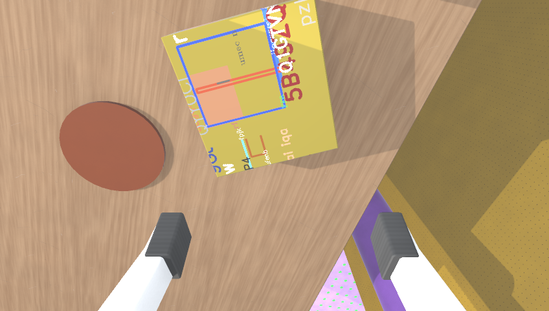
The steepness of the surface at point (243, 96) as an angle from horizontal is 0 degrees.
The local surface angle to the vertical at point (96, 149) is 90 degrees.
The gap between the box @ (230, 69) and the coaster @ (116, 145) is 0.05 m.
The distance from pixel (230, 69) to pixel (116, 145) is 0.13 m.
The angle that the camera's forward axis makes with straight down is 28 degrees.
